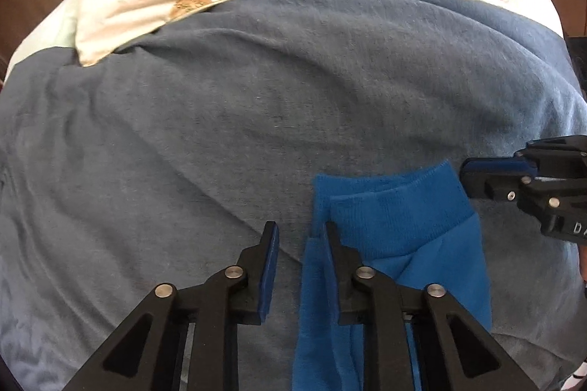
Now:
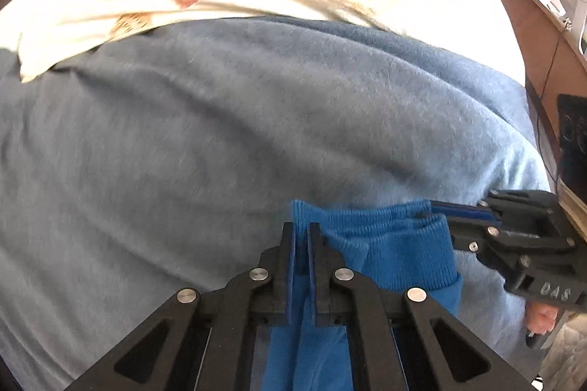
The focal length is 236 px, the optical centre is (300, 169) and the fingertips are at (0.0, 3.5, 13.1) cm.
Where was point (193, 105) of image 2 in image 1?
[265, 53]
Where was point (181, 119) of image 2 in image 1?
[256, 65]
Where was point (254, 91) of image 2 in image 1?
[320, 37]
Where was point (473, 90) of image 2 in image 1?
[514, 37]
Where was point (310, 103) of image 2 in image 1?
[370, 43]
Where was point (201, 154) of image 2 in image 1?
[277, 91]
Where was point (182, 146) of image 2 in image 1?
[258, 86]
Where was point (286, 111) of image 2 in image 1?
[350, 51]
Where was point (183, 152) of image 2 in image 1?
[259, 91]
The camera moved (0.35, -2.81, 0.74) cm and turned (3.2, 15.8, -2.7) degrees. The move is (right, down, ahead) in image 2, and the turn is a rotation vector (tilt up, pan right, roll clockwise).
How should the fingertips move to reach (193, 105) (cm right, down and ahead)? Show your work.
In image 1: (265, 53)
Lens distortion: too large to triangulate
Depth ≈ 11.7 cm
Right of the camera ≈ -5.9 cm
Down from the camera ≈ -3.6 cm
From the fingertips = (right, down, depth) - fingertips = (-5.9, -3.6, 11.7) - (0.0, 3.5, 13.1) = (-5.9, -7.1, -1.4) cm
Between the fingers? no
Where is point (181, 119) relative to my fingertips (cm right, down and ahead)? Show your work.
In image 1: (256, 65)
Lens distortion: too large to triangulate
Depth ≈ 11.7 cm
Right of the camera ≈ -6.6 cm
Down from the camera ≈ -2.8 cm
From the fingertips = (right, down, depth) - fingertips = (-6.6, -2.8, 11.7) - (0.0, 3.5, 13.1) = (-6.6, -6.3, -1.4) cm
Between the fingers? no
